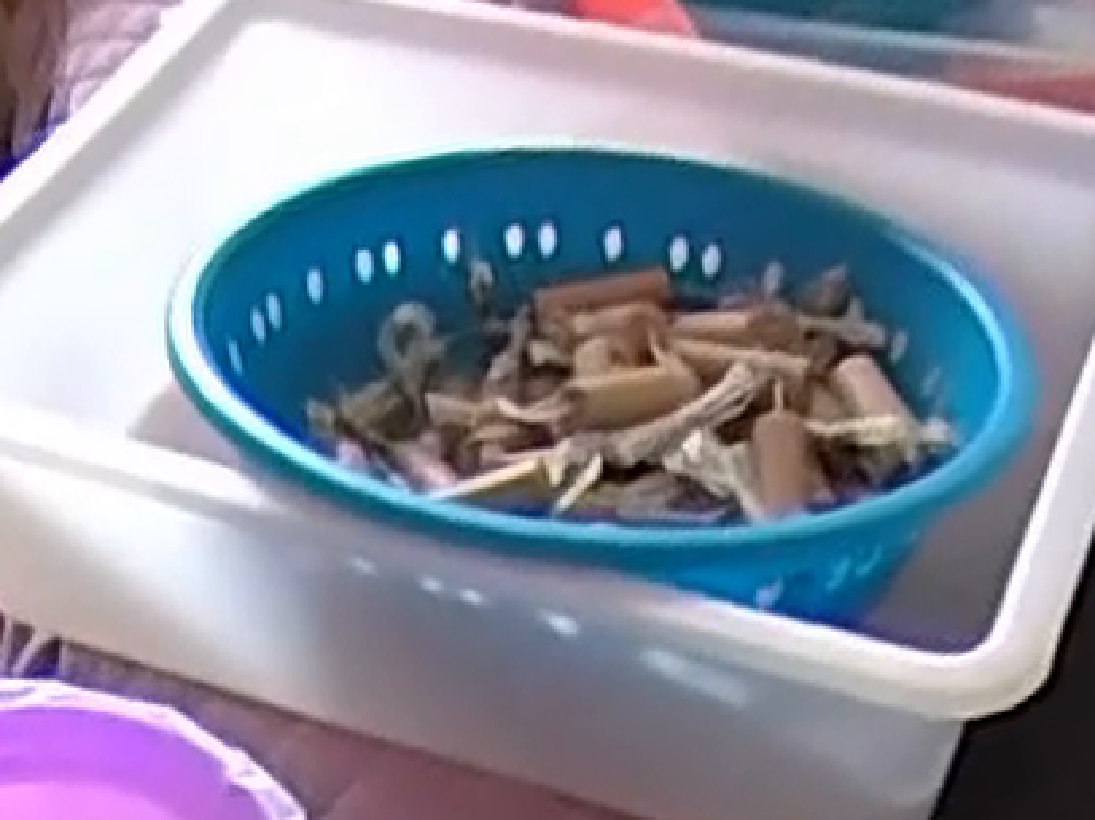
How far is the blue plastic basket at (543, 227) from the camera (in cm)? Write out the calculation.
Edge pixels: (198, 264), (1019, 449)
Actual size ≈ 27.3 cm
Apparent size = sqrt((1019 - 198)^2 + (449 - 264)^2) = 842 px
Focal length ≈ 2160 px
Distance = focal length * actual size / apparent size = 2160 * 27.3 / 842 = 70.0 cm
